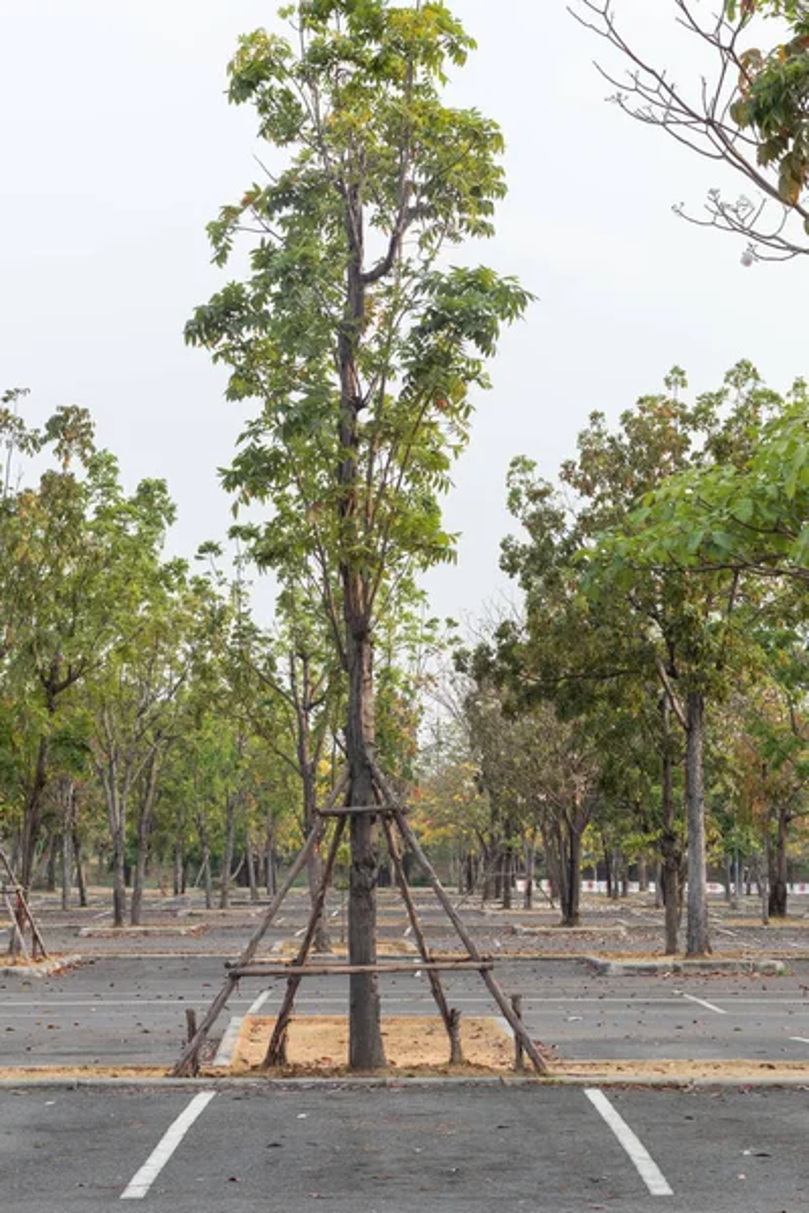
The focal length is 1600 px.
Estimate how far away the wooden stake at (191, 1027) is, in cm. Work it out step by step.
Edges: (188, 1008), (191, 1042)
Physical span ≈ 30.0 cm
Span in pixels = sqrt((191 - 188)^2 + (1042 - 1008)^2) = 34 px
Distance from the camera = focal length * physical span / span in pixels = 1600 * 30.0 / 34 = 1411.8 cm
